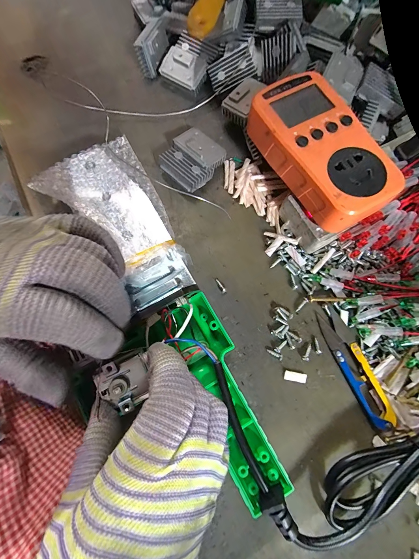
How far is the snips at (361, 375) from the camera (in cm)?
21.0
